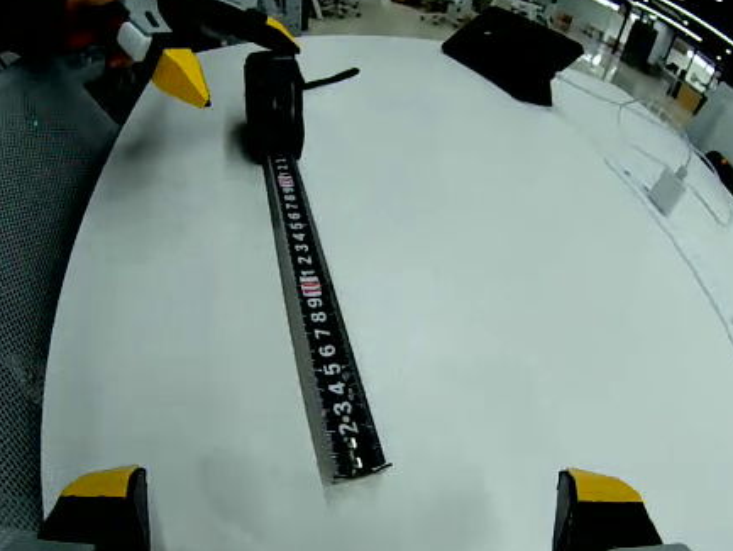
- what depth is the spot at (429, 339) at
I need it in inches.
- 7.6 in.
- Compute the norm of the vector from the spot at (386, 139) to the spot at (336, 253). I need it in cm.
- 14.4 cm.
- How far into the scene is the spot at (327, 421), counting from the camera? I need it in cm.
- 14.9 cm.
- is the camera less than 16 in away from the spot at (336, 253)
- Yes.
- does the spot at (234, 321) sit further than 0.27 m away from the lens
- No.
